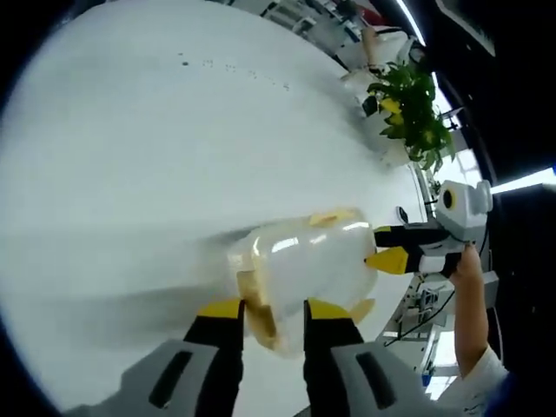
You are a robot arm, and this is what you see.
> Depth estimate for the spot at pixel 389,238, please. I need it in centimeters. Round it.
22 cm
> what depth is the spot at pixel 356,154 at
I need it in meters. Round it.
0.42 m
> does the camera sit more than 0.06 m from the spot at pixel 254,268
Yep
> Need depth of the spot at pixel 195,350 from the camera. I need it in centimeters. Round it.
5 cm
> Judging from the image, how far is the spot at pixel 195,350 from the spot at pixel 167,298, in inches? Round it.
4 in
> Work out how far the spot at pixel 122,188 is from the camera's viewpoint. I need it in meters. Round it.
0.12 m
